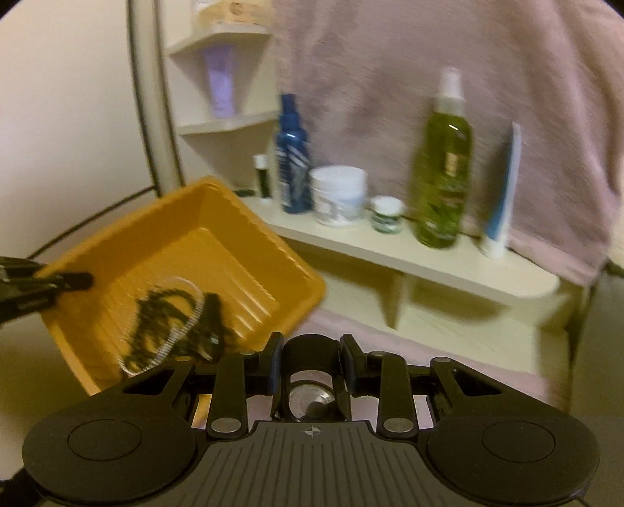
### depth check: the spot at (149, 187) vs the spot at (191, 53), which is farther
Return JSON.
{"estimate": "spot at (149, 187)"}

### What depth would a depth sensor at the camera report for the spot at (385, 180) (mm)? Return JSON.
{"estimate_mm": 336}

### how far between the spot at (381, 142) and the spot at (173, 151)
In mm, please. Return JSON.
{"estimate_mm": 447}

